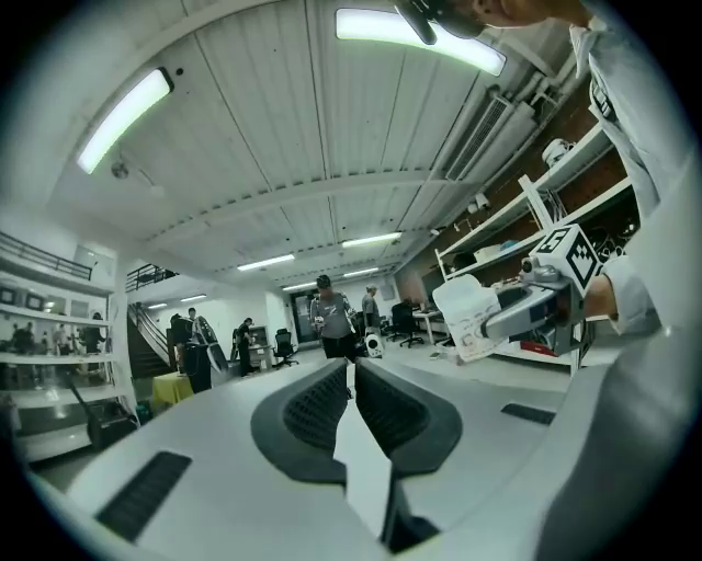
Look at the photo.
### Need the camera-distance difference: pixel (375, 273) minus pixel (327, 145). Use cm. Leave out the unit.
418

### How far does pixel (369, 275) lie from the point of view of this shot in cm? Leave out the unit.
577

### How far is pixel (504, 264) from where the picture was taken in cm? Leave out the unit.
228

### Say the depth of pixel (265, 251). Use cm. Leave out the unit.
374

### Pixel (292, 348) is less than 600 cm from camera, true?
yes

### Camera distance of pixel (245, 362) in cm? Leave out the unit.
390

